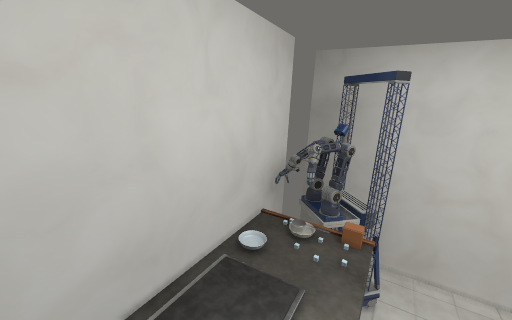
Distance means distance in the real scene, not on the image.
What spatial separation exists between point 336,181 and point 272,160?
1.759 ft

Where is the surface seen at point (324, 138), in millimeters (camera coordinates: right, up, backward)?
(577, 181, -2001)

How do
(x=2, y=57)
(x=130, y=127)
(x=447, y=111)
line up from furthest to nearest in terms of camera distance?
1. (x=447, y=111)
2. (x=130, y=127)
3. (x=2, y=57)

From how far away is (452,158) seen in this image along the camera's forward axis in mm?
2091

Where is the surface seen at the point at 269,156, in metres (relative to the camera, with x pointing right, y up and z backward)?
(0.110, 0.029, -1.938)

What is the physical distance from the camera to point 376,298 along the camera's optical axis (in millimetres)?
2058

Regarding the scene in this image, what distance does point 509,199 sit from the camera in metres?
1.955

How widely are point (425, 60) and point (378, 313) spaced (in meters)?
2.216

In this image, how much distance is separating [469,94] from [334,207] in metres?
1.471

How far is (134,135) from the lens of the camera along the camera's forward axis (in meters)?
0.901

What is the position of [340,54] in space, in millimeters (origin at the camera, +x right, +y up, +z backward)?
(845, 1055, -2377)

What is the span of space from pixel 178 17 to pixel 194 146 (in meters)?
0.560

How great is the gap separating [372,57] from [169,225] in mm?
2272

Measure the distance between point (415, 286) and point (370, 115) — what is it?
1757mm

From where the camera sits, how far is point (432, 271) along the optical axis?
235.1cm

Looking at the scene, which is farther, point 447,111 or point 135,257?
point 447,111

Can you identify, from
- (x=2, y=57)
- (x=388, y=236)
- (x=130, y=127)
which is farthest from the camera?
(x=388, y=236)

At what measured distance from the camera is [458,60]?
1.942 metres

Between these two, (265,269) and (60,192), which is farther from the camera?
(265,269)

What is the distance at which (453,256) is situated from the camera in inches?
88.01

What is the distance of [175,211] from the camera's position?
114.6 centimetres

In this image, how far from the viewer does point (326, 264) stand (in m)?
1.371
